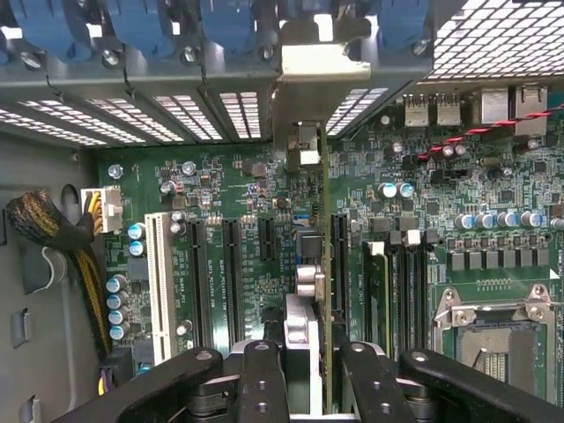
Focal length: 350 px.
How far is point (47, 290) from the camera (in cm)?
16.1
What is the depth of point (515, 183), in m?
0.21
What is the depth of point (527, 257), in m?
0.20
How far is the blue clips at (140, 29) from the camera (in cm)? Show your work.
True span ≈ 1.3 cm
Edges: (114, 29), (171, 29)
Apparent span = 171 − 114 = 57 px
Distance = focal length × true span ÷ apparent span = 350 × 1.3 ÷ 57 = 8.0 cm
